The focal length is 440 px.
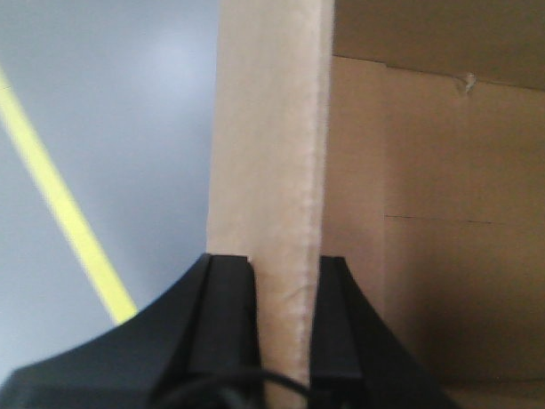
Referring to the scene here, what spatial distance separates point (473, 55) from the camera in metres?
0.333

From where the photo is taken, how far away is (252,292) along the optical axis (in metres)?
0.101

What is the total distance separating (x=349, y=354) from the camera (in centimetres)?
7.9

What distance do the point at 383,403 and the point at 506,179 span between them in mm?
373

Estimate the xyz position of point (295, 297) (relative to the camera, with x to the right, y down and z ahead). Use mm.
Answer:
(5, 19, 89)

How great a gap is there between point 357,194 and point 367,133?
50mm

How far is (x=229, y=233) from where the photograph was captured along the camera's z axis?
0.142m

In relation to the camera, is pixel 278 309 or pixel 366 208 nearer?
pixel 278 309

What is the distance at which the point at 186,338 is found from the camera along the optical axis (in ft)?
0.254

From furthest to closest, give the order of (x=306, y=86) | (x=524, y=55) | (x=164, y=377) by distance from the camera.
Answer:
(x=524, y=55)
(x=306, y=86)
(x=164, y=377)

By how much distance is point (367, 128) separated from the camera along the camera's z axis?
35.6 centimetres

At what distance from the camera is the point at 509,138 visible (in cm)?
38.7

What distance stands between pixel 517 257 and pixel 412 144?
13.0cm

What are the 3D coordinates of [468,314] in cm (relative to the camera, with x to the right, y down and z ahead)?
(15.6, 8.7, 35.9)

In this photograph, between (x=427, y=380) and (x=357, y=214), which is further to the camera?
(x=357, y=214)

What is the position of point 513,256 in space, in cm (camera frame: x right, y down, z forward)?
(20.1, 4.3, 37.5)

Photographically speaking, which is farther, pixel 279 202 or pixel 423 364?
pixel 423 364

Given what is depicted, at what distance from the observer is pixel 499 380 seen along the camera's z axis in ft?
1.154

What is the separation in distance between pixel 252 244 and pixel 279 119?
0.033m

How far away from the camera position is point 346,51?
13.17 inches

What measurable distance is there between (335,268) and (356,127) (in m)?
0.264

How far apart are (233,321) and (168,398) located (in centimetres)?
2.6

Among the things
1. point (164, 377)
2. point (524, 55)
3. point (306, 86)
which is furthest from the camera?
point (524, 55)
